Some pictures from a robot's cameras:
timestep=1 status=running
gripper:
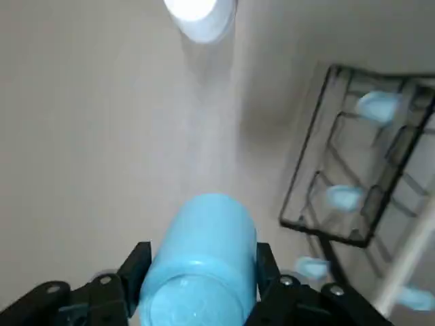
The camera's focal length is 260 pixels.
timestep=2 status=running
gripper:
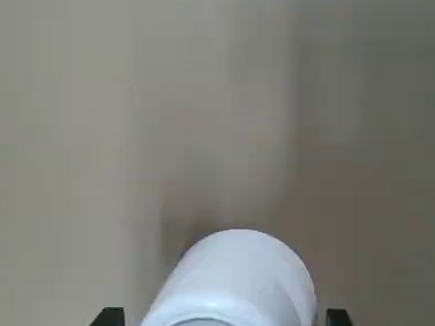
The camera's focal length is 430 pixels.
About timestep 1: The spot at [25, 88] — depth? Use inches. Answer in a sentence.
From the lens, the spot at [25, 88] is about 15.3 in away.
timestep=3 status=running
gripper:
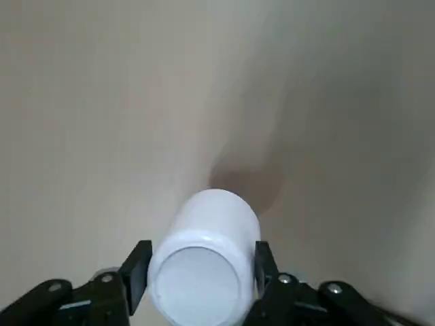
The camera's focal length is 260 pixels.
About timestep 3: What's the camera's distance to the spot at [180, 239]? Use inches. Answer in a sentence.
The distance between the lens and the spot at [180, 239] is 5.3 in.
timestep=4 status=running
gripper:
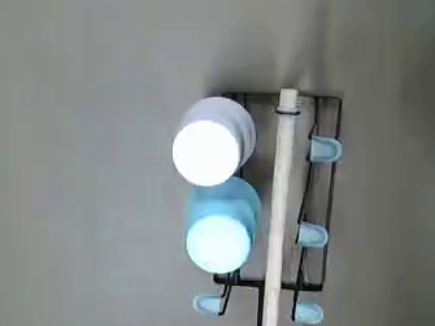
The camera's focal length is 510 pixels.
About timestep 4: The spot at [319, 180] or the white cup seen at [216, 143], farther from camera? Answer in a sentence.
As for the spot at [319, 180] and the white cup seen at [216, 143], the farther away is the spot at [319, 180].
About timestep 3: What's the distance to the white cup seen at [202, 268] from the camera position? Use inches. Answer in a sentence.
The distance between the camera and the white cup seen at [202, 268] comes out to 5.2 in.
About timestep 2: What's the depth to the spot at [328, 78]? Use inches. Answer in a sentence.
The distance between the camera and the spot at [328, 78] comes out to 8.2 in.
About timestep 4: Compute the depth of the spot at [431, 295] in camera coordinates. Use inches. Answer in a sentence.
The distance between the camera and the spot at [431, 295] comes out to 23.2 in.
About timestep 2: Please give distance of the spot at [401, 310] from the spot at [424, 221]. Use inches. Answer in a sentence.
The spot at [424, 221] lies at a distance from the spot at [401, 310] of about 1.8 in.
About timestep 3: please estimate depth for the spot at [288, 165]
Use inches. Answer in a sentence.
Measured from the camera, the spot at [288, 165] is 10.8 in away.
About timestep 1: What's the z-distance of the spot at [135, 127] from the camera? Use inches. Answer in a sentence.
The distance between the camera and the spot at [135, 127] comes out to 15.1 in.
